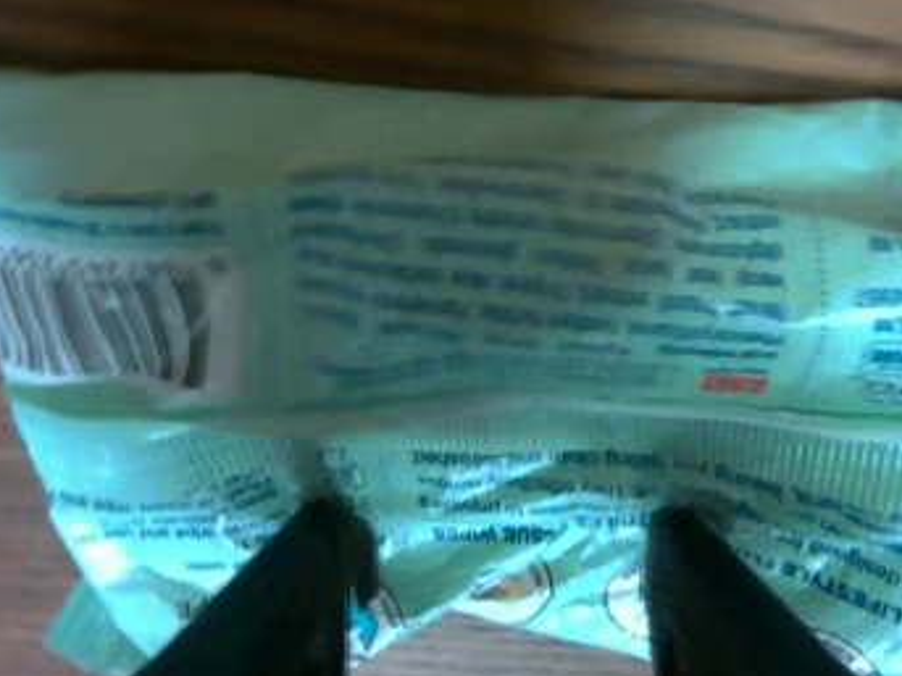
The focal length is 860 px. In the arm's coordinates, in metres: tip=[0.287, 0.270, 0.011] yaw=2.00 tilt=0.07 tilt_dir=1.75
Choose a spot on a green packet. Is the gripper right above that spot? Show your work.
Green packet: pixel (522, 316)
Where the gripper would land: (516, 548)
Gap right in the picture: about 0.000 m
Gap up in the picture: about 0.027 m
Picture right, in the arm's axes = (cos(yaw), sin(yaw)) = (cos(2.00), sin(2.00)) = (-0.416, 0.909)
Picture up, in the arm's axes = (-sin(yaw), cos(yaw)) = (-0.909, -0.416)
Move = gap right * picture right + gap up * picture up = 0.000 * (-0.416, 0.909) + 0.027 * (-0.909, -0.416) = (-0.025, -0.011) m
New position = tip + move = (0.287, 0.270) + (-0.025, -0.011) = (0.262, 0.259) m
Length of the move = sqrt((-0.025)^2 + (-0.011)^2) = 0.027 m
Lined up (within 0.02 m)? 0.027 >= 0.02, so no
